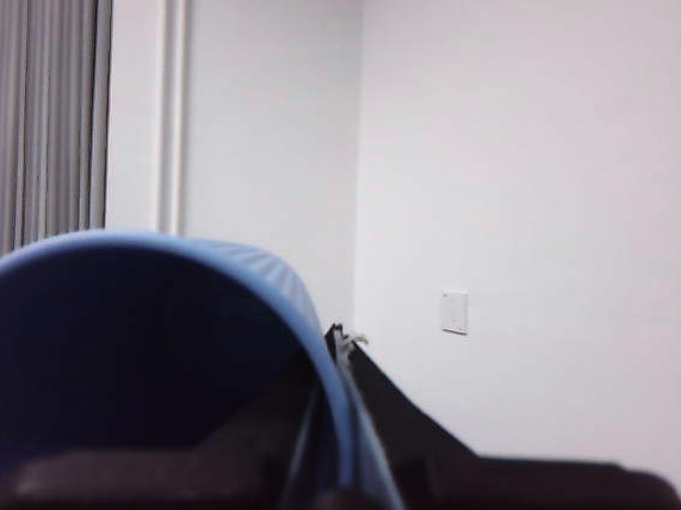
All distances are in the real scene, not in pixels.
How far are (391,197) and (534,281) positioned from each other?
516 mm

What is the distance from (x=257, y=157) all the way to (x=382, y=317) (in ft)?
1.897

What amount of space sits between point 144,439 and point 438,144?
1.274 m

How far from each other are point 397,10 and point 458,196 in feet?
1.870

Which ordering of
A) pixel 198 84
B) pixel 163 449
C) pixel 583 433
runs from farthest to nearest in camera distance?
pixel 198 84 → pixel 583 433 → pixel 163 449

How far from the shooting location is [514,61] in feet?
3.797

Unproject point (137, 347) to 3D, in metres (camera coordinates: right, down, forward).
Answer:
(-0.064, 0.029, 0.170)

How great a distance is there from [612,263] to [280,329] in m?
0.936

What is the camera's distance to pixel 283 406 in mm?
95

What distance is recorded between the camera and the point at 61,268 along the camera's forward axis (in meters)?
0.126

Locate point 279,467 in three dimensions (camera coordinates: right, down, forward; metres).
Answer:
(-0.008, 0.027, 0.070)

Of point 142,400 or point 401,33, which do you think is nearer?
point 142,400

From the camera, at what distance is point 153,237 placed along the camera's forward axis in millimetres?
105

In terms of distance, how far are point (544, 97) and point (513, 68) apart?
10.9 centimetres

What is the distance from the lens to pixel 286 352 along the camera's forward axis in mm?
206

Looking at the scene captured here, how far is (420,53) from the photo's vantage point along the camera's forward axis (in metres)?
1.397

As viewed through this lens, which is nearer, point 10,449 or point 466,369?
point 10,449

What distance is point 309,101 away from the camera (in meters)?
1.536

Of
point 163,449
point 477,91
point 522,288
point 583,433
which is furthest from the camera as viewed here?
point 477,91

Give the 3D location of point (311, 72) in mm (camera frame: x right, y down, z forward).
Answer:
(-82, -524, 1530)

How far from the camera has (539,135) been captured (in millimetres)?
1111

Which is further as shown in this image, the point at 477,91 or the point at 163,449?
the point at 477,91

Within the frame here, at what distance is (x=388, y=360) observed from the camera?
154.8 cm
